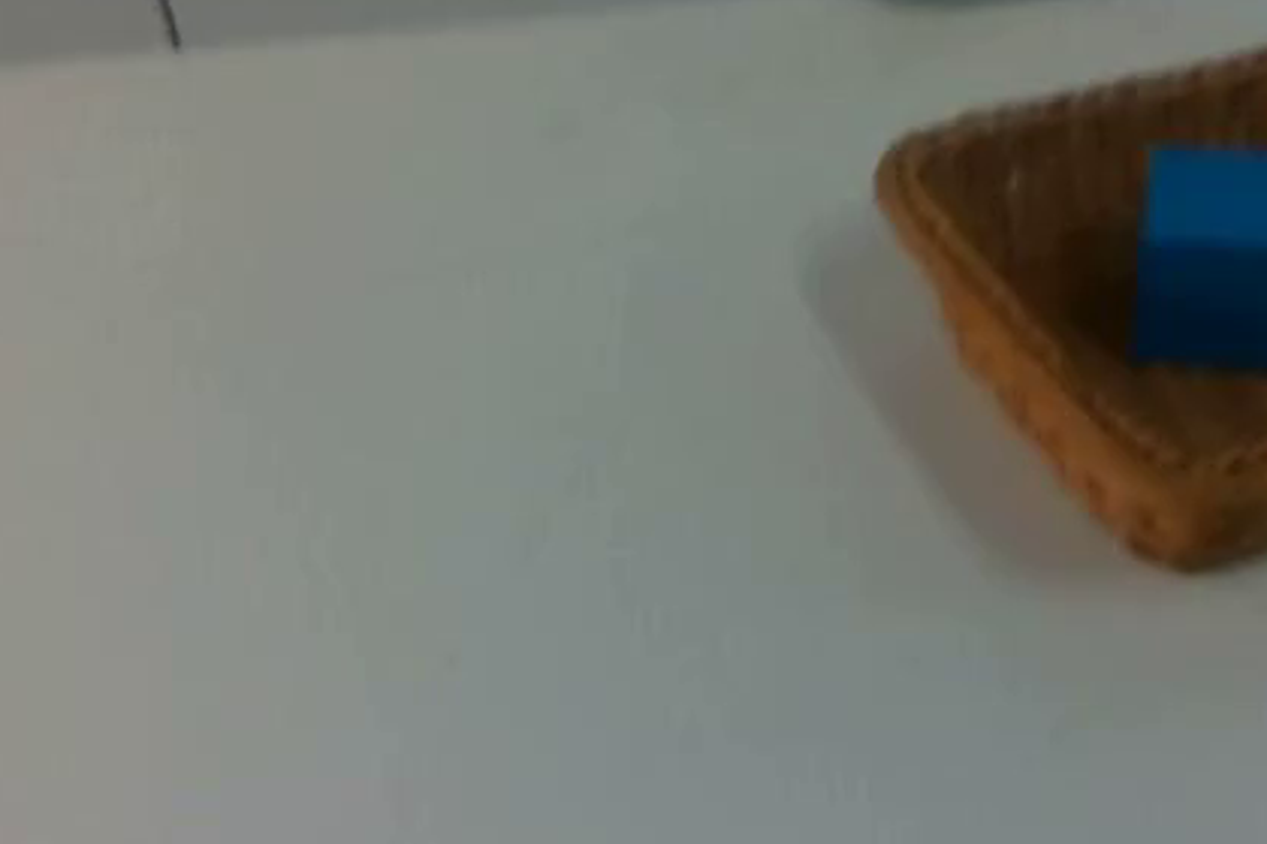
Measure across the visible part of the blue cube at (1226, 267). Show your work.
Physical size ~ 6.8 cm
Endpoints: (1221, 365), (1233, 149)
Size in pixels = sqrt((1233 - 1221)**2 + (365 - 149)**2) = 216 px
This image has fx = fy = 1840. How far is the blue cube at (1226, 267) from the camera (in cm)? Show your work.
Distance from the camera = focal length * physical size / size in pixels = 1840 * 6.8 / 216 = 57.9 cm
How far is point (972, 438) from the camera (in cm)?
59.2
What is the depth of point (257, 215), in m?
0.690
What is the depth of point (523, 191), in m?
0.697
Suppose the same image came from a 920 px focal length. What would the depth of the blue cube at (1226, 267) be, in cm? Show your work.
Distance from the camera = focal length * physical size / size in pixels = 920 * 6.8 / 216 = 29.0 cm
